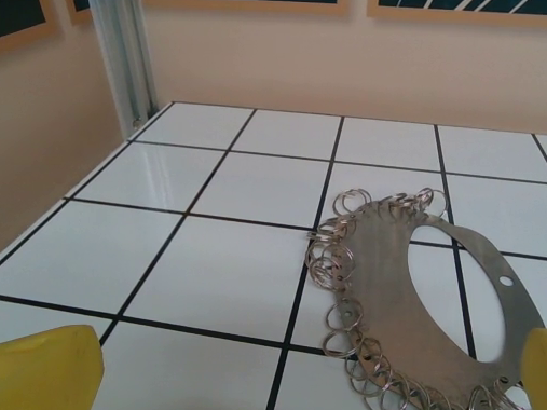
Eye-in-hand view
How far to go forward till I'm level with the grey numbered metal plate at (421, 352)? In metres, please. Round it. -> 0.10 m.
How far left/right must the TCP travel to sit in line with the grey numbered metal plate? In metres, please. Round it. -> Right by 0.06 m.
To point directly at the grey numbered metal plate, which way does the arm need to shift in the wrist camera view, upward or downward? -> Down.
